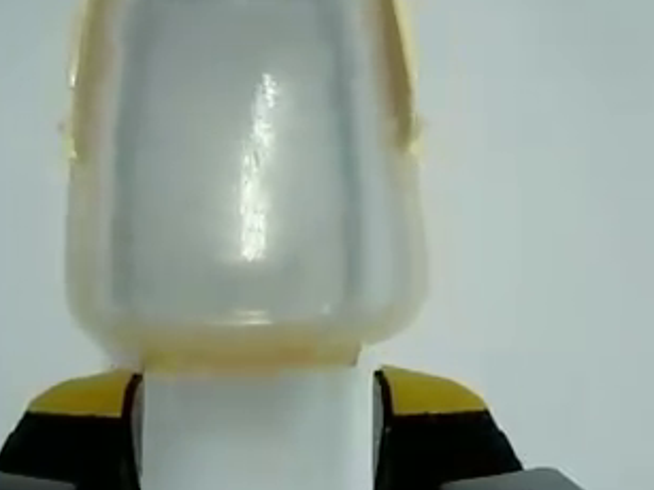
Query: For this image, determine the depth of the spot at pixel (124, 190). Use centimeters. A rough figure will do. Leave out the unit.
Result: 17
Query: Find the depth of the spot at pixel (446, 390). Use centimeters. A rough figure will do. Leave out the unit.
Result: 10
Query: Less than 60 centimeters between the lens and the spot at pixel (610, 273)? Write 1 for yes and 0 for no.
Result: 1
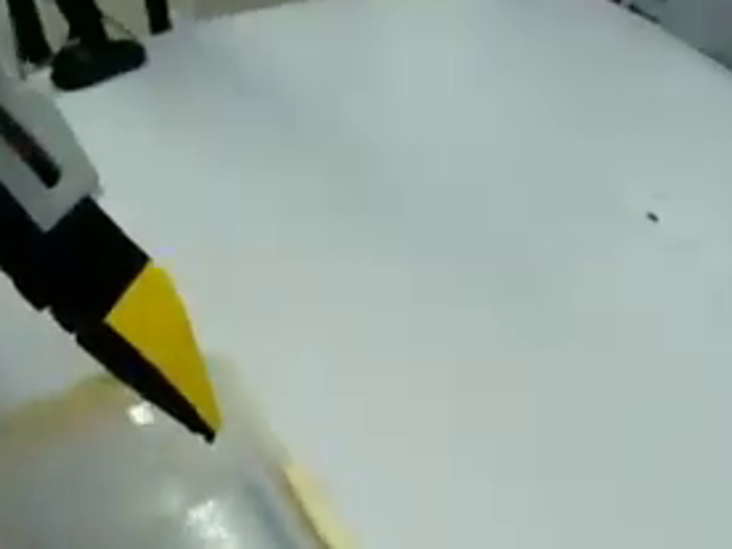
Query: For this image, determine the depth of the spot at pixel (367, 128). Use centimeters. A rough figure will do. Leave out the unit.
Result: 44
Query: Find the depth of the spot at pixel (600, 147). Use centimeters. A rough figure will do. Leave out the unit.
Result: 47
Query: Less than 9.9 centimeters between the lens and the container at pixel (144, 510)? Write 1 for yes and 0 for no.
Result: 0
